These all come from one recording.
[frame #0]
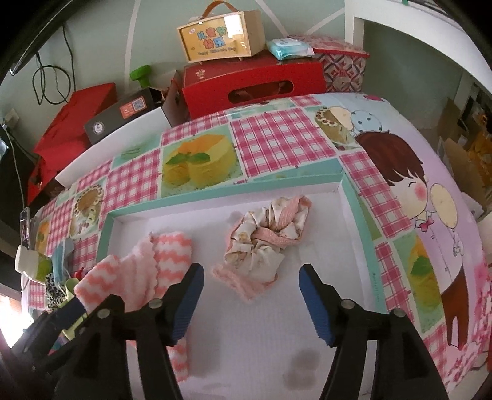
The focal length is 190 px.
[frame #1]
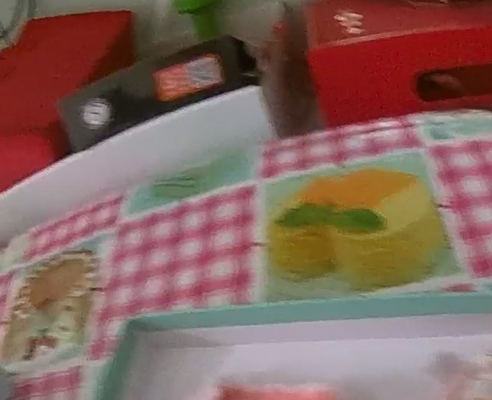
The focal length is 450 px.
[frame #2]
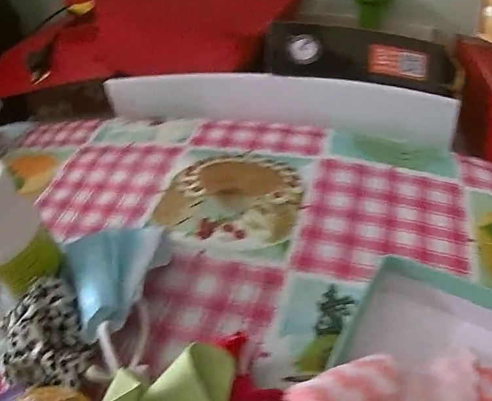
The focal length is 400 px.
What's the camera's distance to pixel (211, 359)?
175 mm
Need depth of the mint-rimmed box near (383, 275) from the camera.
218 mm
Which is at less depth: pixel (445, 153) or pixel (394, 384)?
pixel (394, 384)
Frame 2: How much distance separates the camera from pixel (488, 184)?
305 mm
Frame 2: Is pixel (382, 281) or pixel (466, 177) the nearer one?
pixel (382, 281)
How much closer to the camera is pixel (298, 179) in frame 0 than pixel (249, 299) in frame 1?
79 mm
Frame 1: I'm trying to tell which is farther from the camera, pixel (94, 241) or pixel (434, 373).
pixel (94, 241)
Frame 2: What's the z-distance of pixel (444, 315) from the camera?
212 mm
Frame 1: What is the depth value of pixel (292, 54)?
522 mm
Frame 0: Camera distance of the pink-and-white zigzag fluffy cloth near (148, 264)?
171 mm
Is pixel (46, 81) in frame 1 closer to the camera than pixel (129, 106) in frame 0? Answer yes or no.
no
